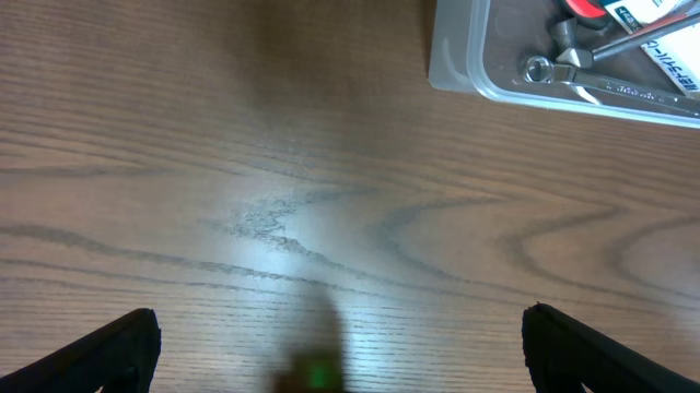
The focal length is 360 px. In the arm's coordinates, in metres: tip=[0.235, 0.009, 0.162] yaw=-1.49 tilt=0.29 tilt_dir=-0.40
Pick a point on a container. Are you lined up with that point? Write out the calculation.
Container: at (506, 34)
Spot straight below the gripper: (320, 195)
Gap right in the image ≈ 0.135 m
Gap up in the image ≈ 0.117 m
Image right, in the arm's axes = (cos(yaw), sin(yaw)) = (cos(-1.49), sin(-1.49)) = (0.081, -0.997)
Image up, in the arm's axes = (-sin(yaw), cos(yaw)) = (0.997, 0.081)
Move = gap right * image right + gap up * image up = 0.135 * (0.081, -0.997) + 0.117 * (0.997, 0.081) = (0.128, -0.125) m
Target = tip + move = (0.235, 0.009) + (0.128, -0.125) = (0.363, -0.116) m
Distance to move = sqrt(0.128^2 + (-0.125)^2) = 0.179 m
Lined up (within 0.02 m)? 0.179 >= 0.02, so no
